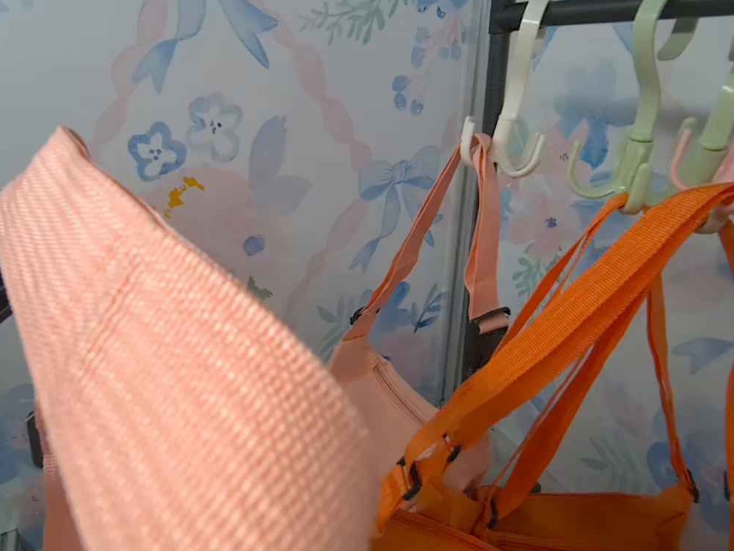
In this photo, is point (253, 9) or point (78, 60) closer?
point (78, 60)

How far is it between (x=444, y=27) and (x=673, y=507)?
23.17 inches

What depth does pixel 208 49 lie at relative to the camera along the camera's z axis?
542 mm

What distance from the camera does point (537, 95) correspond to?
27.70 inches

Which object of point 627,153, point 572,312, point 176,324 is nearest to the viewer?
point 176,324

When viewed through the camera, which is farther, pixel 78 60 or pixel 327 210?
pixel 327 210

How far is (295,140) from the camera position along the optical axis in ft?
2.09

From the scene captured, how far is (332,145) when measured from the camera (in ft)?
2.20

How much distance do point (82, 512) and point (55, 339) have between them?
0.03 m

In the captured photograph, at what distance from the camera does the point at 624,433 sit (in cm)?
67.6

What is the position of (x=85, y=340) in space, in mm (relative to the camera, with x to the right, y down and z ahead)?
(-45, 10, 73)

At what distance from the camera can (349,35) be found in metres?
0.63

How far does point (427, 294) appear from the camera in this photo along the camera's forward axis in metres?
0.86

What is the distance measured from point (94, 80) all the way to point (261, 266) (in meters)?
0.29

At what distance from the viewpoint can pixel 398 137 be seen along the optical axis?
2.387 ft

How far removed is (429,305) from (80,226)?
0.80 meters

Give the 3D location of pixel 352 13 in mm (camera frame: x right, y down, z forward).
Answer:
(-23, -301, 625)

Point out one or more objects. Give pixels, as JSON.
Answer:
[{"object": "strap", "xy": [184, 424]}]
